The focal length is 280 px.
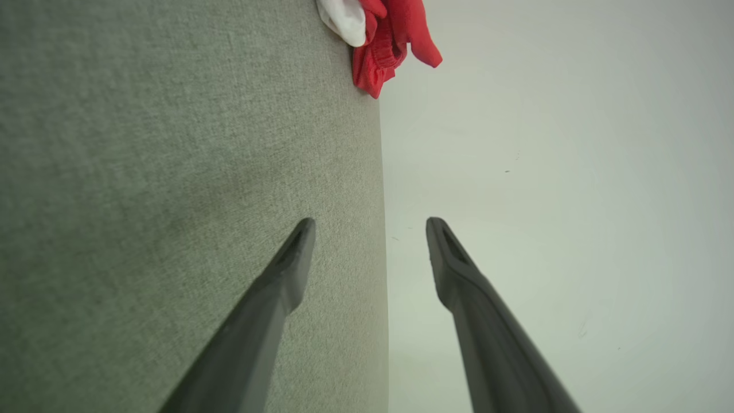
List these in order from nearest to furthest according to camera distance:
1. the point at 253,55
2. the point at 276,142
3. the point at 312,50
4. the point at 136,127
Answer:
the point at 136,127, the point at 253,55, the point at 276,142, the point at 312,50

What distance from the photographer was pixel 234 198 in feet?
0.428

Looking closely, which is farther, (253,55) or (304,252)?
(253,55)

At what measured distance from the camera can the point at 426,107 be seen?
475 millimetres

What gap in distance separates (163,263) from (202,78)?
0.072 m

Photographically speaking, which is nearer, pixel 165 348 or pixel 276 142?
pixel 165 348

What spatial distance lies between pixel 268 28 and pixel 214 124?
6.2 cm

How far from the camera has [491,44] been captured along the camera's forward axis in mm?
420

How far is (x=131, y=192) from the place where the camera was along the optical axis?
0.088 meters

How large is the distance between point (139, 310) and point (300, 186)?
109 millimetres

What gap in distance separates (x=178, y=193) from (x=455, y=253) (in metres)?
0.101

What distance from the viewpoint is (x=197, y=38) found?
0.102 meters

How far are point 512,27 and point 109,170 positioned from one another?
1.675 ft

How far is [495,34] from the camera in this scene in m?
0.415

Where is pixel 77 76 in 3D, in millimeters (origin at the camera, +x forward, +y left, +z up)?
(69, 76, 33)

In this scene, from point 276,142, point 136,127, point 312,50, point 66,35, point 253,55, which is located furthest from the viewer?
point 312,50

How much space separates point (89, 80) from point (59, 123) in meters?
0.014

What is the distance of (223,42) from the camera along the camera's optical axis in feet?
0.373

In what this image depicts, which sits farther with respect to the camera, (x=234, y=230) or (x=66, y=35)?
(x=234, y=230)

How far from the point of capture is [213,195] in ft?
0.390

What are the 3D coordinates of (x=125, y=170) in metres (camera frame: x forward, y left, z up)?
(0.085, 0.075, 0.009)

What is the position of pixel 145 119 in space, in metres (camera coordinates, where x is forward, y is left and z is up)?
(0.089, 0.071, 0.026)

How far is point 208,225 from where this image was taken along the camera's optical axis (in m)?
0.119
